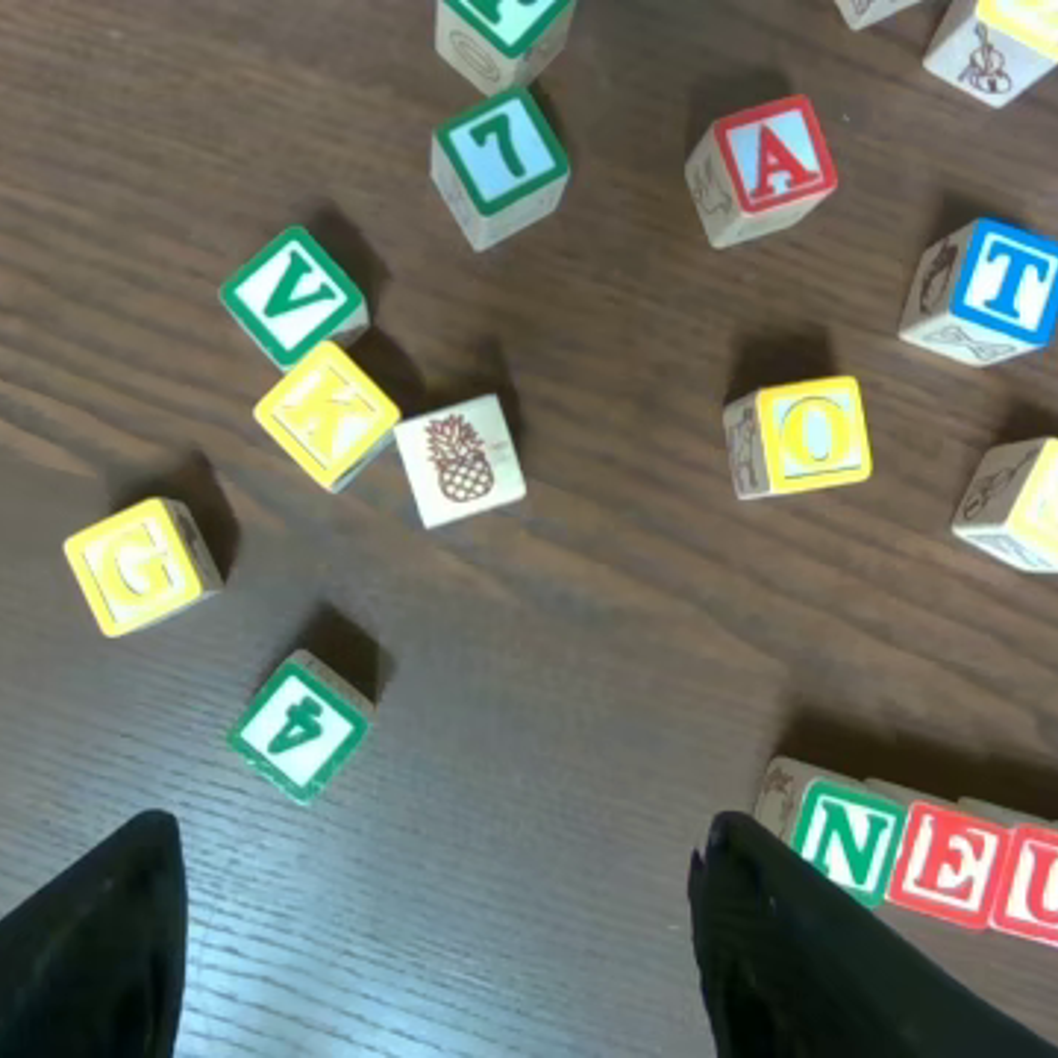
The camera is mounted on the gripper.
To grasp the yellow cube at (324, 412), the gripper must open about 1.3 inches.
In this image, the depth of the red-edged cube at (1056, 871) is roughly 10.4 inches.
